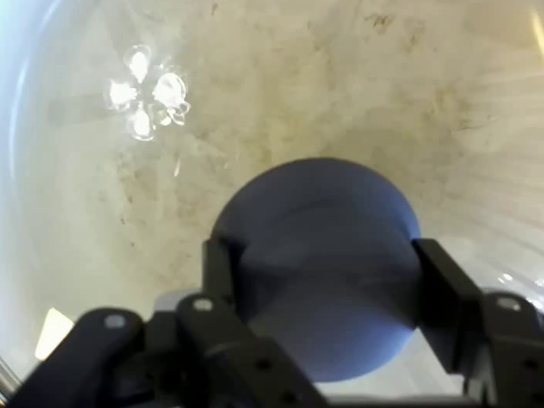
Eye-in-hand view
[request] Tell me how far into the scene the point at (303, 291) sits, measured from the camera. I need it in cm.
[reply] Close to 14.9 cm.
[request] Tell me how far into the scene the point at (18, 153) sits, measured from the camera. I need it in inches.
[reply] The point at (18, 153) sits about 9.5 in away.
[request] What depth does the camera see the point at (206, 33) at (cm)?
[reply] Maybe 24.5 cm.
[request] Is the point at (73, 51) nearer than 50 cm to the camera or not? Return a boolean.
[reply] True
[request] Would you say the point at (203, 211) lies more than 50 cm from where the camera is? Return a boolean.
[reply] False
